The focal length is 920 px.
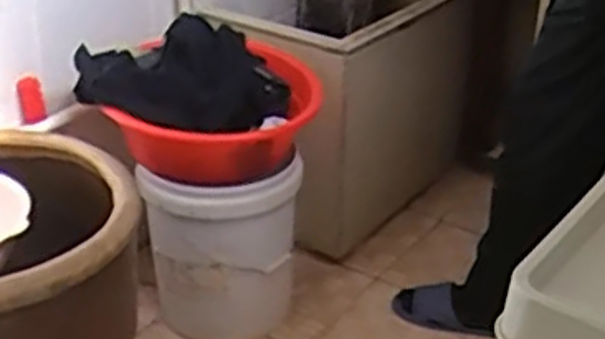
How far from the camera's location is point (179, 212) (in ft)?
5.70

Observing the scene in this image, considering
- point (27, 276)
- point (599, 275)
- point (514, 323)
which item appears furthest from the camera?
point (27, 276)

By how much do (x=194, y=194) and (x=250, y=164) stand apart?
125 millimetres

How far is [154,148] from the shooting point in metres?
1.71

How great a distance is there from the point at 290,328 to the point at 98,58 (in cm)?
62.5

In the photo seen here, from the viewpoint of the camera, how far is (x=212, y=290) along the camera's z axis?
5.972 feet

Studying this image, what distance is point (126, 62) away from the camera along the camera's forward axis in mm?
1744

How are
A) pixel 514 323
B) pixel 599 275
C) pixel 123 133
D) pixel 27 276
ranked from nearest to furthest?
1. pixel 514 323
2. pixel 599 275
3. pixel 27 276
4. pixel 123 133

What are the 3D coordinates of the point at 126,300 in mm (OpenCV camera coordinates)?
(-274, 204, 1463)

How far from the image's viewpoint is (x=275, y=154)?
1.68 metres

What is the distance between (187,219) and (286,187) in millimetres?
199

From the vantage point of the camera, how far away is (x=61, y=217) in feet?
4.62

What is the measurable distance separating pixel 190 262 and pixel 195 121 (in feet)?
0.93

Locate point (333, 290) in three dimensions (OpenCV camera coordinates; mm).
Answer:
(59, 231, 1764)

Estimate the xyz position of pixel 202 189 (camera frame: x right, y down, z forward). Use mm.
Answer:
(-183, 36, 1702)

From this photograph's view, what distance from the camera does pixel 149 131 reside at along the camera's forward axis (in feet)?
5.54

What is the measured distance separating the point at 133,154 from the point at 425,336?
2.081 ft

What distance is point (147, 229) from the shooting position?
72.53 inches

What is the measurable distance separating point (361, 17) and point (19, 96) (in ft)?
2.75

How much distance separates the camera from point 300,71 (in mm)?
1756

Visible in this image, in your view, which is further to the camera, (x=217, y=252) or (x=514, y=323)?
(x=217, y=252)

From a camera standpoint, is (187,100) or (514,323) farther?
(187,100)

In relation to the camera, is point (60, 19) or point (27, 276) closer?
point (27, 276)
